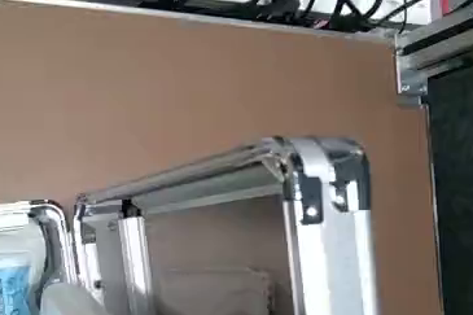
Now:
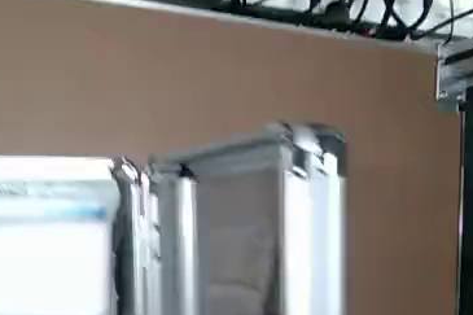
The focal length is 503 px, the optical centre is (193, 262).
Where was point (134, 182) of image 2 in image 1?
[61, 228]
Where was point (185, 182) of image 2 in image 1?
[131, 222]
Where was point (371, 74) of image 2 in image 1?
[327, 70]
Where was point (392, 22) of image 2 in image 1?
[345, 11]
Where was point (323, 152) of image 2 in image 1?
[337, 173]
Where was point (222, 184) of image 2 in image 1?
[182, 221]
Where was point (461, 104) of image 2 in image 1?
[424, 97]
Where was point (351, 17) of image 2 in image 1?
[301, 7]
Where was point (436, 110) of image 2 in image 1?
[398, 106]
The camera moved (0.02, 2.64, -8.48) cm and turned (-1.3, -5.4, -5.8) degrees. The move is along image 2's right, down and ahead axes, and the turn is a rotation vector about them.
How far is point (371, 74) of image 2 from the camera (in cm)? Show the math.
In image 1: (327, 70)
Lens distortion: small
Without the rotation = (327, 70) rotated by (1.3, 5.4, 5.8) degrees = (401, 68)
Shift in x = 401 - 371 = 30 px
Pixels from centre = 401 - 193 = 208 px
Depth = (focal length × move right - pixels from centre × move ahead) / shift = (503 × 0.02 - 208 × (-8.48)) / 30 = (10.06 - (-1763.84)) / 30 = 1773.9 / 30 = 59.1 cm
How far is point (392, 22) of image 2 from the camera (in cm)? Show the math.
In image 1: (345, 11)
Lens distortion: small
Without the rotation = (345, 11) rotated by (1.3, 5.4, 5.8) degrees = (427, 7)
Shift in x = 427 - 392 = 35 px
Pixels from centre = 427 - 193 = 234 px
Depth = (focal length × move right - pixels from centre × move ahead) / shift = (503 × 0.02 - 234 × (-8.48)) / 35 = (10.06 - (-1984.32)) / 35 = 1994.38 / 35 = 57.0 cm
